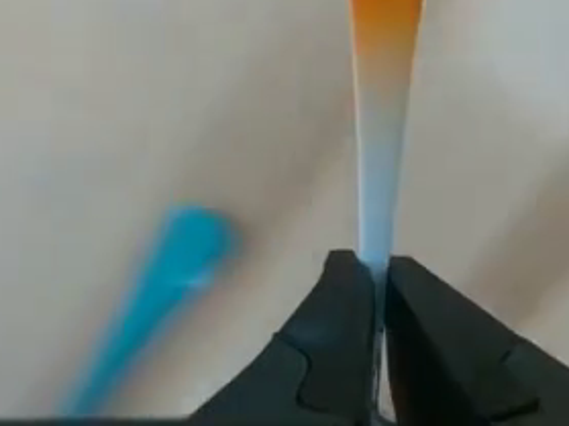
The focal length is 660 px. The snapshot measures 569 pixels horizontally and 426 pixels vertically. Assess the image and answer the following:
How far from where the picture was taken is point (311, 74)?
18.0 cm

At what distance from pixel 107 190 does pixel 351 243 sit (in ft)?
0.24

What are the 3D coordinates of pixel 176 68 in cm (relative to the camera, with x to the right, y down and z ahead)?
(-3.0, -4.1, 18.4)

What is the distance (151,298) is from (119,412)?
0.04 m

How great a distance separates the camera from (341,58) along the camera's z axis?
17.8 centimetres

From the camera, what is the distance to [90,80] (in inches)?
7.39

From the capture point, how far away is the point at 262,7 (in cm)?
17.8

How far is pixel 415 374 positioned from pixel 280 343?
1.8 centimetres

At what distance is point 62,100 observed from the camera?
190 mm

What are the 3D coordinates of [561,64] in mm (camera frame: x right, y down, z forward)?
(75, -40, 172)

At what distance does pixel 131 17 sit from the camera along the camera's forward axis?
0.600 feet

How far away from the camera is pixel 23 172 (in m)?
0.20

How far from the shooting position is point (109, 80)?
18.7cm

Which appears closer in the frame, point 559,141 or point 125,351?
point 559,141

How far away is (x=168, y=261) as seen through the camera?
19.6 centimetres

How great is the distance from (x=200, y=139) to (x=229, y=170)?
0.01 metres

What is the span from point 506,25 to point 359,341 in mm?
128

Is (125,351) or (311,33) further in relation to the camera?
(125,351)

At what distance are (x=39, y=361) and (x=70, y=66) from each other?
9.0cm

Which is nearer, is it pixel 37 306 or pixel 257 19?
pixel 257 19

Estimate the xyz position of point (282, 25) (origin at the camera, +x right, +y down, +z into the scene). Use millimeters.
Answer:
(0, -51, 178)
